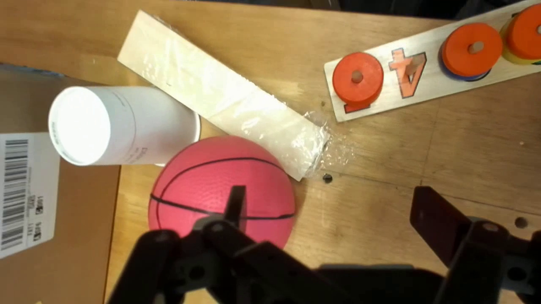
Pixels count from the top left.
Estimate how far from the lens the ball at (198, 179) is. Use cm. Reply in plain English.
Relative to the camera, the ball at (198, 179) sits at a depth of 21.9 cm.
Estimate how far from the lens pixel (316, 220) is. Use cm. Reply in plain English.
Relative to the camera, pixel (316, 220) sits at a depth of 30.2 cm.
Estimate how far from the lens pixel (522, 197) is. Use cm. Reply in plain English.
Relative to the camera, pixel (522, 197) sits at a depth of 25.1 cm.
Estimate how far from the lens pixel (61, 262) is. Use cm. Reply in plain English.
Relative to the camera, pixel (61, 262) sits at a depth of 31.4 cm.
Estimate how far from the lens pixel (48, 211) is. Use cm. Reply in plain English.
Relative to the camera, pixel (48, 211) sits at a depth of 28.5 cm.
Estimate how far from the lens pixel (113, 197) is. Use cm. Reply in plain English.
Relative to the camera, pixel (113, 197) sits at a depth of 36.5 cm.
